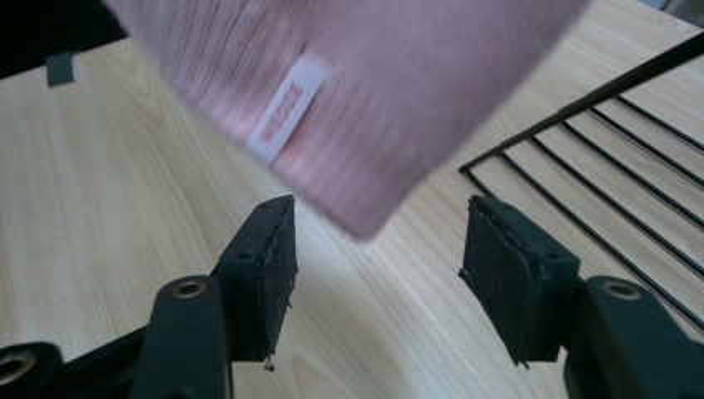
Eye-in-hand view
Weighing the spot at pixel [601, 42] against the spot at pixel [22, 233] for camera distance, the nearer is the spot at pixel [22, 233].
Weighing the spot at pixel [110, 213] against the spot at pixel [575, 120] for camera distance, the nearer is the spot at pixel [110, 213].
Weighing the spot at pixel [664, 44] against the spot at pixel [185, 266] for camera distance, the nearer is the spot at pixel [185, 266].
